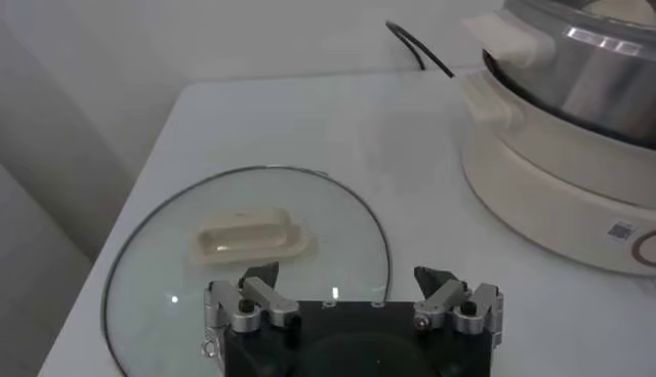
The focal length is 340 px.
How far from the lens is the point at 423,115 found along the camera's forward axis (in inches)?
21.24

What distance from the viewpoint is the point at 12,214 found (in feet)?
1.939

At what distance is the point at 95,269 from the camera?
34.6 centimetres

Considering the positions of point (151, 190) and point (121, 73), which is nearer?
point (151, 190)

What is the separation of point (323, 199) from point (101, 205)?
680mm

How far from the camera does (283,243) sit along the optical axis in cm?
32.5

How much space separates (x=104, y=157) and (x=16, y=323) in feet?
1.110

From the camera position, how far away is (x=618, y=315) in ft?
1.016

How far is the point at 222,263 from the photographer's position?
0.343m

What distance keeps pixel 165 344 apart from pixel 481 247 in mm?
325

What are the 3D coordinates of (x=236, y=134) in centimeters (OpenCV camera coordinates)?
(-14.1, -8.3, 50.7)

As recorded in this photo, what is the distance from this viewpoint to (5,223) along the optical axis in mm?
578

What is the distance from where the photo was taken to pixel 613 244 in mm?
314

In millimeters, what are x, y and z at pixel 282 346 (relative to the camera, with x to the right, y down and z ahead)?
(-19, 63, 135)

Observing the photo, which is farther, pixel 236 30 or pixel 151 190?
pixel 236 30

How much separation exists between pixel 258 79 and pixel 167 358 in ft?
1.609

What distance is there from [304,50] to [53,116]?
0.502 m

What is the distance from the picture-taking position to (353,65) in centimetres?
63.0

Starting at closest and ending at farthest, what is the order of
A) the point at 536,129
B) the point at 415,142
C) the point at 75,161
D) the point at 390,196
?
1. the point at 536,129
2. the point at 390,196
3. the point at 415,142
4. the point at 75,161

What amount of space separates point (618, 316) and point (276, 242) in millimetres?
326

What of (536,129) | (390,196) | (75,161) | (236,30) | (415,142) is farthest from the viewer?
(75,161)

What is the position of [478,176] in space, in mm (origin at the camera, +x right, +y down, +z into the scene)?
(179, -16, 405)
